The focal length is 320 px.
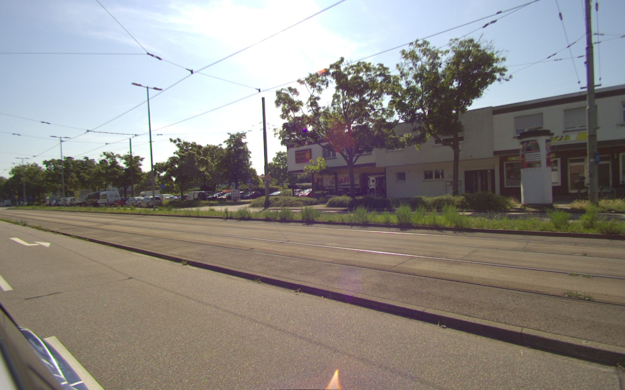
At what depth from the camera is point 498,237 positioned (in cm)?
879

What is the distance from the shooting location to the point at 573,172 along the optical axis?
25486 millimetres

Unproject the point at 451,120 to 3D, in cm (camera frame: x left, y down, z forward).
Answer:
(-854, -428, 1933)

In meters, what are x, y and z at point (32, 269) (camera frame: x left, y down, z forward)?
(6.19, 1.66, 7.29)

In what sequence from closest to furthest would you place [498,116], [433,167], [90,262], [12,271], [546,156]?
[12,271]
[90,262]
[546,156]
[498,116]
[433,167]

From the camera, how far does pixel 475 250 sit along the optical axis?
23.4ft

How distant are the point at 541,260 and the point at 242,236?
8.63 m

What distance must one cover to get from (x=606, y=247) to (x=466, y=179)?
74.4ft

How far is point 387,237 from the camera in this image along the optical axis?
970 cm

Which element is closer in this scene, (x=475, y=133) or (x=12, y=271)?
(x=12, y=271)

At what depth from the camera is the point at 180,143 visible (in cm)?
4607

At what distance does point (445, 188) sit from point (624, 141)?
11821 mm

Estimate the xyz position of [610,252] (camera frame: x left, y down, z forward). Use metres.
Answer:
(-5.96, 1.12, 6.39)

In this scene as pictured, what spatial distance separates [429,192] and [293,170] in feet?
51.9

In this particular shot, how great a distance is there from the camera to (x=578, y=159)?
23637 mm

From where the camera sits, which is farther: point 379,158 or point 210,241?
point 379,158

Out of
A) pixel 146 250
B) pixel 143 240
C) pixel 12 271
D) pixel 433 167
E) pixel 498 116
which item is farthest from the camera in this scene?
pixel 433 167

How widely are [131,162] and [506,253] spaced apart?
58599 mm

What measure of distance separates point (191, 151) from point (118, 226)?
90.2 feet

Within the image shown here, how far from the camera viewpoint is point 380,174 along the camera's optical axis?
110 feet

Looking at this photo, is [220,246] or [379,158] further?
[379,158]

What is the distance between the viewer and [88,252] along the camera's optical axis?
9.67m

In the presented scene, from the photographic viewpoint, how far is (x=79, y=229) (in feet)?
54.5
